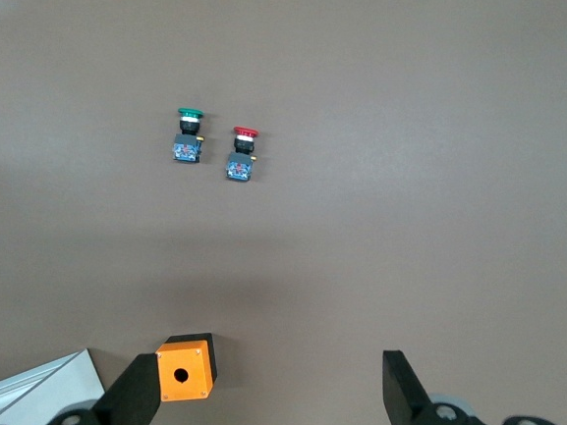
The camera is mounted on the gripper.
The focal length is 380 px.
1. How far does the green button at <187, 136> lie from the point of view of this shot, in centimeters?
58 centimeters
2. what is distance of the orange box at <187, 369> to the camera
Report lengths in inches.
22 inches
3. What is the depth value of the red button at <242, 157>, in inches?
23 inches
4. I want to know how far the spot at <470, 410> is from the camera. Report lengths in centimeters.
61 centimeters
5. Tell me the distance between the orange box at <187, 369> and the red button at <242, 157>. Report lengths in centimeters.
33 centimeters
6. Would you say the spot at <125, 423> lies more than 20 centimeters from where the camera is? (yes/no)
no
